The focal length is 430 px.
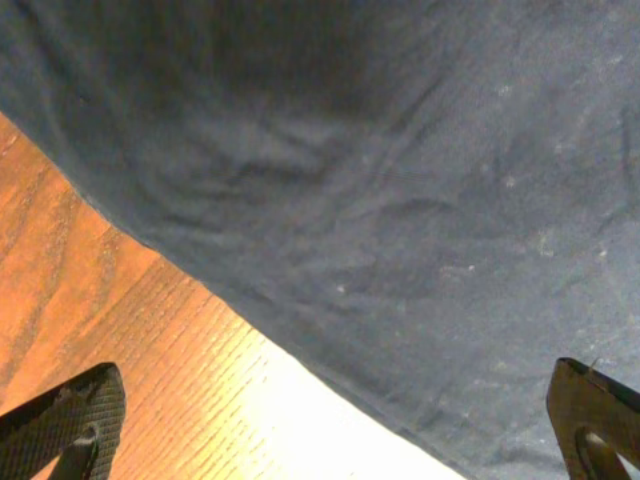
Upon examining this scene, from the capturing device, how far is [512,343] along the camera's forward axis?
0.643ft

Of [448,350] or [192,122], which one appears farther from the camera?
[448,350]

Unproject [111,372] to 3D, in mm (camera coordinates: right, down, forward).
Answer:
(-46, 29, 96)

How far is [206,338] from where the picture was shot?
0.20 m

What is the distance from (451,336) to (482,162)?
0.259 feet

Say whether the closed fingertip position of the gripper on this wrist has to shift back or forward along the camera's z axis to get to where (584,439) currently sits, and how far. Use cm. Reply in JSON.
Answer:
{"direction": "back", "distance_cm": 1.8}

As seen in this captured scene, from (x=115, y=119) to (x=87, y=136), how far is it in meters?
0.01

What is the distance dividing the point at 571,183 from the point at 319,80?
4.44 inches

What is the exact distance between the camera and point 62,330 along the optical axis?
0.20m

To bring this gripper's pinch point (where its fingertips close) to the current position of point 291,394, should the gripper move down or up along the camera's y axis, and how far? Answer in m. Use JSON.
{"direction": "down", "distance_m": 0.038}

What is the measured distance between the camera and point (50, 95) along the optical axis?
17.3 cm

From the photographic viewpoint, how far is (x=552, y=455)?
0.686 feet

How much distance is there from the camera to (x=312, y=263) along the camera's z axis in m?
0.19

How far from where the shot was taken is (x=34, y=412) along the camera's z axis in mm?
75

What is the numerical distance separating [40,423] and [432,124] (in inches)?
6.16

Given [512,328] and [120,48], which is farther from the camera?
[512,328]

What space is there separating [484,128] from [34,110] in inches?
7.16

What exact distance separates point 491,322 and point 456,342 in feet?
0.06

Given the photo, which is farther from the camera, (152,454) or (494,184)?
(152,454)

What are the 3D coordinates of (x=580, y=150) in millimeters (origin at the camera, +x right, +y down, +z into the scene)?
(108, -37, 174)

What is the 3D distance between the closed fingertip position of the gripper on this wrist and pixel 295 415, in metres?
0.12

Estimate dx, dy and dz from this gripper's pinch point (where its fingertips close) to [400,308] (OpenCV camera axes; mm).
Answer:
(34, -4, 98)

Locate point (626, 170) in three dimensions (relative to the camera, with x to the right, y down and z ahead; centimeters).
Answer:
(12.8, -2.9, 17.5)

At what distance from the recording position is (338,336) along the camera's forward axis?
7.74 inches

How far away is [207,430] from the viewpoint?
0.691ft
